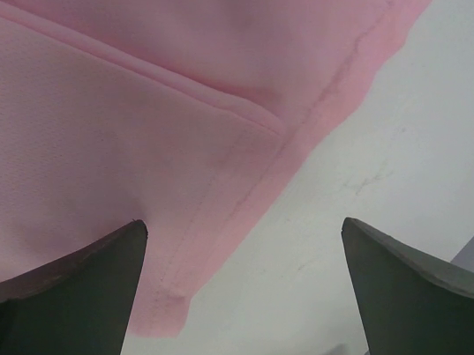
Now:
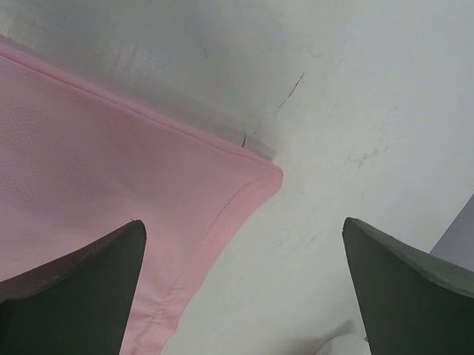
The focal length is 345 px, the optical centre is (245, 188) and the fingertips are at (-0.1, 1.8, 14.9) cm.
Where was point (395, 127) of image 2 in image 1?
[402, 150]
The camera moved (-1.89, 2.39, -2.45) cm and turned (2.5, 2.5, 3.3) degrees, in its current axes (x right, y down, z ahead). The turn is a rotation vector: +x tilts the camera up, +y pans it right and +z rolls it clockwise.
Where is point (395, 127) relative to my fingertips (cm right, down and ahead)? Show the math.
In image 1: (402, 150)
Lens distortion: small
Without the rotation = (402, 150) rotated by (-2.5, -2.5, -3.3) degrees = (382, 157)
Shift in y = 157 - 127 = 30 px
Pixels from centre = 157 - 188 = -31 px
Depth = (focal length * move down - pixels from centre * move ahead) / shift = (345 * 2.39 - (-31) * (-2.45)) / 30 = (824.55 - 75.95) / 30 = 748.6 / 30 = 25.0 cm
Right of the camera = (x - centre x) * depth / focal length = (395 - 245) * 25.0 / 345 = 10.9 cm
Down from the camera = (y - centre y) * depth / focal length = (127 - 188) * 25.0 / 345 = -4.4 cm
From the fingertips = (right, down, depth) - fingertips = (10.9, -4.4, 25.0) - (-0.1, 1.8, 14.9) = (11.0, -6.2, 10.1) cm
Between the fingers? no
